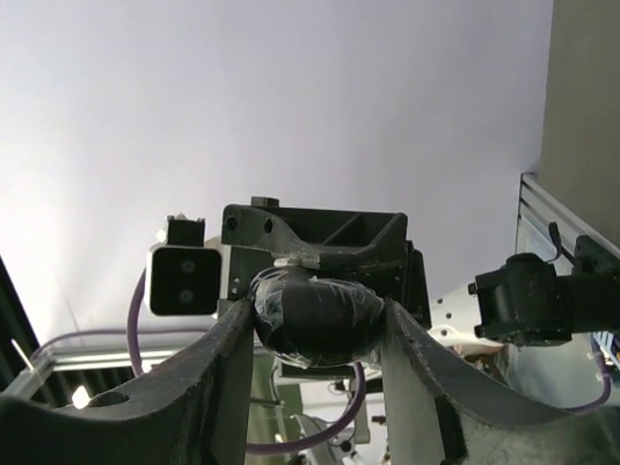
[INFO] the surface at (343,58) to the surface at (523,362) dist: 60.2 centimeters
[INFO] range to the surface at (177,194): 77.2 centimeters
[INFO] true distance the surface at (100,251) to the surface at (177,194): 19.0 centimeters
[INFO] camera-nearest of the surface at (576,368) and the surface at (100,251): the surface at (576,368)
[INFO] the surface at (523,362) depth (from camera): 78.6 centimeters
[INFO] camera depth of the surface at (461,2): 62.7 centimeters
